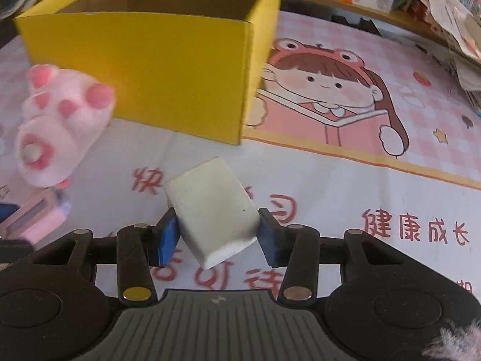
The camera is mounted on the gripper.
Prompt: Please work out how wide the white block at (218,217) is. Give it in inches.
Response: I'd say 1.5 in.

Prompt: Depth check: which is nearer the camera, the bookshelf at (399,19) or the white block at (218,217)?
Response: It's the white block.

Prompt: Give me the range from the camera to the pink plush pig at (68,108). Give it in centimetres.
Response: Looks like 19.1 cm.

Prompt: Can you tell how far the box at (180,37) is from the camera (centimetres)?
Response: Looks like 17.6 cm.

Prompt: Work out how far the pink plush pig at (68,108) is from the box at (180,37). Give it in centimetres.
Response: About 10.3 cm apart.

